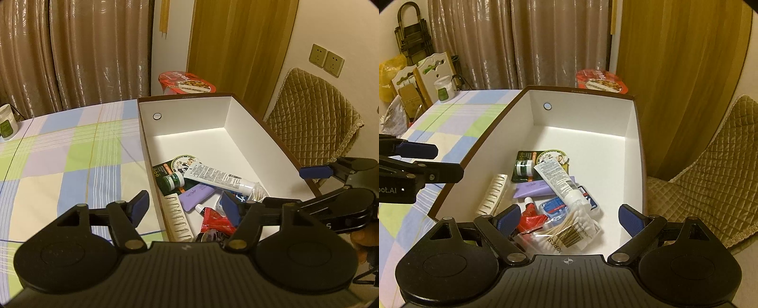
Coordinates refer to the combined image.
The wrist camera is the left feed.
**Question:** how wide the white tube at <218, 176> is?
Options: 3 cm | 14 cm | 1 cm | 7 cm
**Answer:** 3 cm

